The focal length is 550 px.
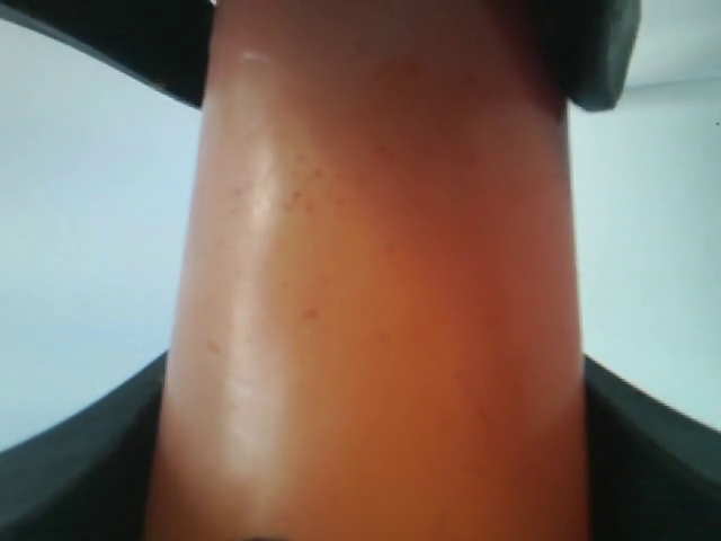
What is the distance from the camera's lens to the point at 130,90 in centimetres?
44.0

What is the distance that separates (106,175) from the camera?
43.6cm

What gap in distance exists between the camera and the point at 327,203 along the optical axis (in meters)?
0.072

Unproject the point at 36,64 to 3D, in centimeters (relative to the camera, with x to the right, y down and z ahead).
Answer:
(-23.1, -13.0, 40.2)

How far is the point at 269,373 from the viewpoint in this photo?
0.233 feet

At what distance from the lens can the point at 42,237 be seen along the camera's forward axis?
414 mm

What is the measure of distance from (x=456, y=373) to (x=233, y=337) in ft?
0.097

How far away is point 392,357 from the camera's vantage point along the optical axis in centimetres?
6.9

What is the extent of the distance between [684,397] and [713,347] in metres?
0.054

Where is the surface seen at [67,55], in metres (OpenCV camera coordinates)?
(-0.215, -0.140, 0.413)

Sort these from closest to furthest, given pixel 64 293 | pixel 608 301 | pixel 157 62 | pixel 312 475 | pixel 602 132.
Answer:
pixel 312 475 < pixel 157 62 < pixel 602 132 < pixel 608 301 < pixel 64 293

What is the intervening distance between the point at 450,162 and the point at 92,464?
0.059m

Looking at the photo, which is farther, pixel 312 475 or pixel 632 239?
pixel 632 239

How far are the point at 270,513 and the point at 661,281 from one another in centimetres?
28.6

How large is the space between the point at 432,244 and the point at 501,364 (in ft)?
0.060

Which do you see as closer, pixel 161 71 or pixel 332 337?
pixel 332 337

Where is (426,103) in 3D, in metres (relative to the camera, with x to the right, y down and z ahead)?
(0.009, -0.019, 0.073)

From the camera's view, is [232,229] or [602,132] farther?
[602,132]

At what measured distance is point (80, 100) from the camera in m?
0.421

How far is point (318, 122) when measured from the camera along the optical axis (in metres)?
0.074

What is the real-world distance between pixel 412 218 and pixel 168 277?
1.422ft

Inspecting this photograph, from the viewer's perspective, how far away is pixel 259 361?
0.072 meters

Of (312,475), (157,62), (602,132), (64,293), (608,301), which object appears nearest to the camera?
(312,475)
